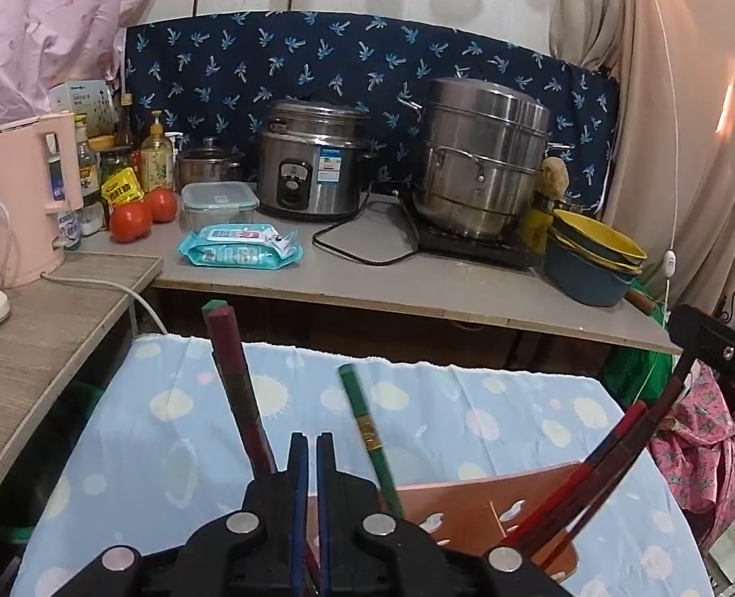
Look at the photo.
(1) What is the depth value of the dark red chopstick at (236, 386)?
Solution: 12 cm
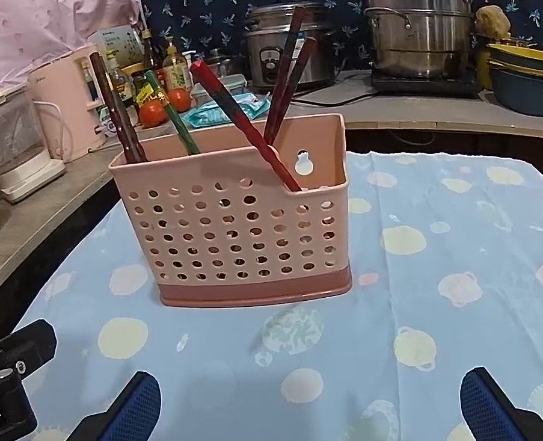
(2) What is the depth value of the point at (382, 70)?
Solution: 88 cm
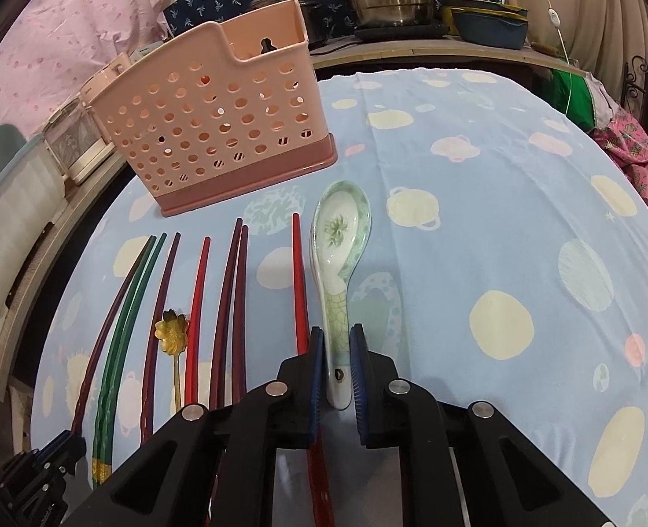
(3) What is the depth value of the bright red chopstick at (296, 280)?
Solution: 15 cm
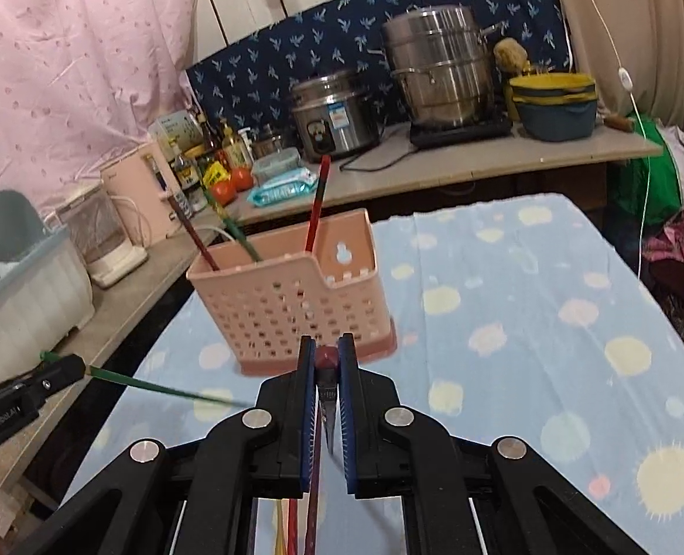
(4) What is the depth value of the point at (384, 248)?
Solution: 58 cm
